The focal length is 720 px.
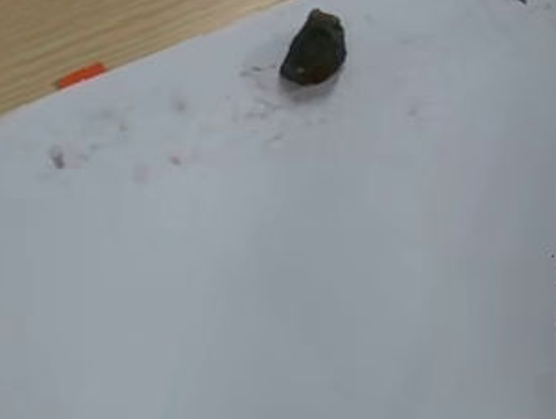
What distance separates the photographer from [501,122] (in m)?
0.27

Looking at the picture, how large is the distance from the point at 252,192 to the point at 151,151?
0.129 ft

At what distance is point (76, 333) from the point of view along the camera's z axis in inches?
9.23

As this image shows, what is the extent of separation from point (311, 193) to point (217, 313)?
0.05 m

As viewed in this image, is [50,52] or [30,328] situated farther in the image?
[50,52]

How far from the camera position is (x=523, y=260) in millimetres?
254

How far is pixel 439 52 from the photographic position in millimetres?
281

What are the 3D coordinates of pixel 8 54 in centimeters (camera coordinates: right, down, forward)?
(-10.4, -6.0, 27.1)

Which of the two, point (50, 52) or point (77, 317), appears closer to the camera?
point (77, 317)

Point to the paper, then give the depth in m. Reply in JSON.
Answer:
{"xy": [349, 375], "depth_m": 0.236}

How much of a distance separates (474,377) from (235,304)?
0.265 ft

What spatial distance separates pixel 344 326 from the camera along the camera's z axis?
24.1cm

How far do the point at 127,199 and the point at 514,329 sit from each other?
13.8cm

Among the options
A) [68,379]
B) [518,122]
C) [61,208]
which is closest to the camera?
[68,379]

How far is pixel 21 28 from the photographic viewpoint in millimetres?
276

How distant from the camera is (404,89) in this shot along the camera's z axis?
0.28m

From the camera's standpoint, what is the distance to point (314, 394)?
0.763ft

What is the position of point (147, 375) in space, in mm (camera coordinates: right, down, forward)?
(-43, 54, 231)
